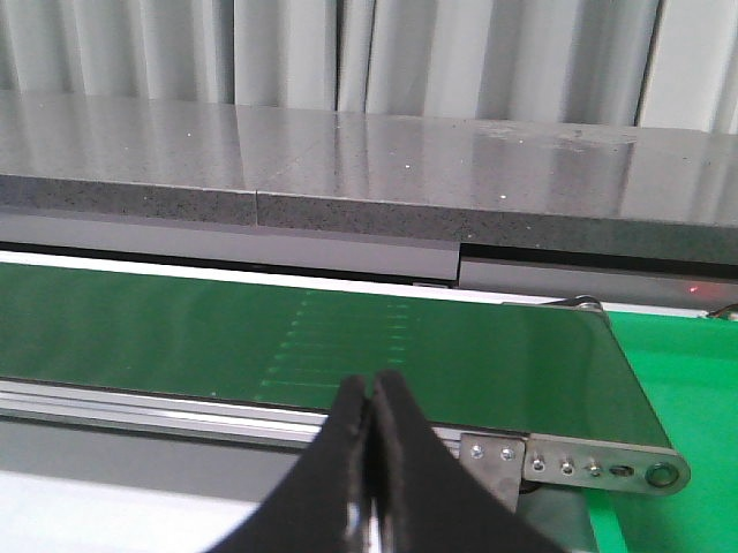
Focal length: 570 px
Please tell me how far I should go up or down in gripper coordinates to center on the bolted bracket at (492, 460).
Shift 13.6 cm down.
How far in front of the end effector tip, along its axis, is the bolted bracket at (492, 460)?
Close to 15.2 cm.
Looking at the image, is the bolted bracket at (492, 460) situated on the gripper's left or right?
From what I can see, right.
